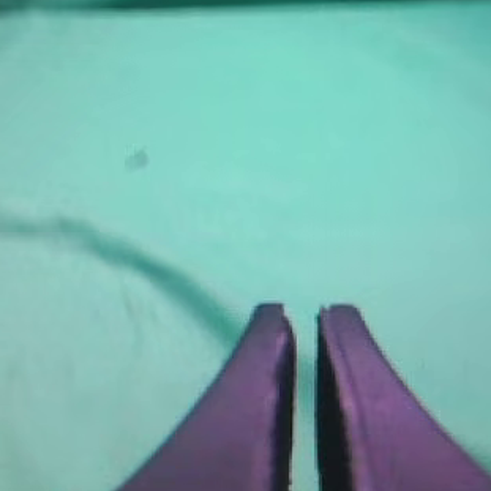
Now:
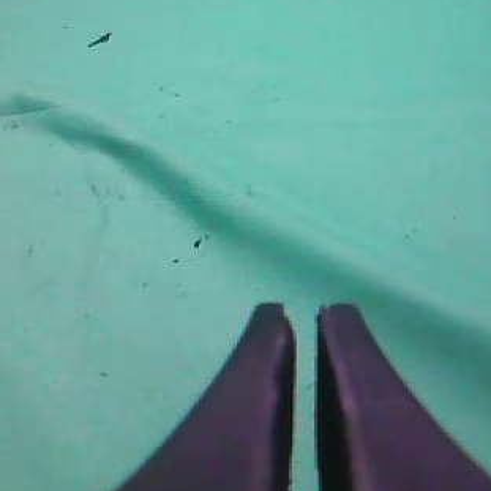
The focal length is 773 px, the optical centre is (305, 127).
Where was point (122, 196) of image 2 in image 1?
[155, 316]
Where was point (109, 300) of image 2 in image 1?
[141, 421]
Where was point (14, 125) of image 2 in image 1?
[56, 245]
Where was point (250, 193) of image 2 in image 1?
hidden
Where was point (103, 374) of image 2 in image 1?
out of view
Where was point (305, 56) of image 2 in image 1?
[327, 179]
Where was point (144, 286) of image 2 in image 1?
[174, 407]
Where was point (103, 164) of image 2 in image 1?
[137, 284]
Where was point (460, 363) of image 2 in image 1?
out of view
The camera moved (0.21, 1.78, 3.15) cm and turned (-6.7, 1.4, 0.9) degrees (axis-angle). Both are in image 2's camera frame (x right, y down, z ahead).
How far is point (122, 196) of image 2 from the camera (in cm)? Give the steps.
In image 1: (155, 316)
Lens distortion: small
With the camera's turn undone = (155, 316) rotated by (6.7, -1.4, -0.9) degrees = (141, 226)
Parallax in y = 226 - 196 = 30 px
Pixels from centre = 226 - 127 = 99 px
Depth = (focal length · move down - pixels from centre · move ahead) / parallax = (773 · 1.78 - 99 · 3.15) / 30 = (1375.94 - 311.85) / 30 = 1064.09 / 30 = 35.5 cm
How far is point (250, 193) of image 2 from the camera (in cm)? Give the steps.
In image 1: hidden, so can't triangulate
Estimated depth ≈ 35.9 cm
